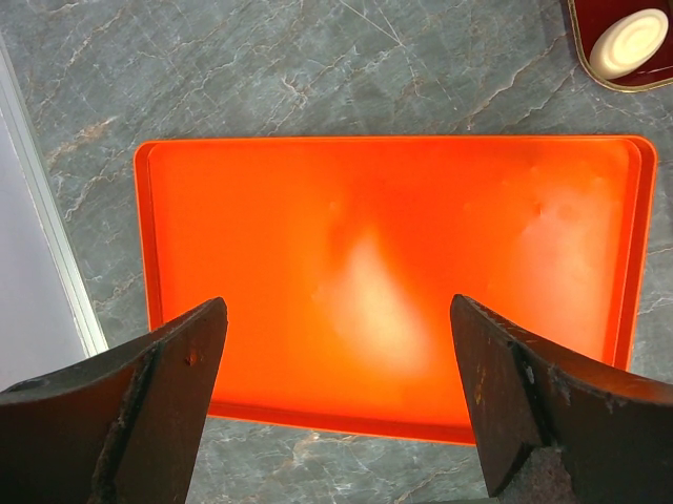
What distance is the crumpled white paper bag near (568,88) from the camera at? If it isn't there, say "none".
none
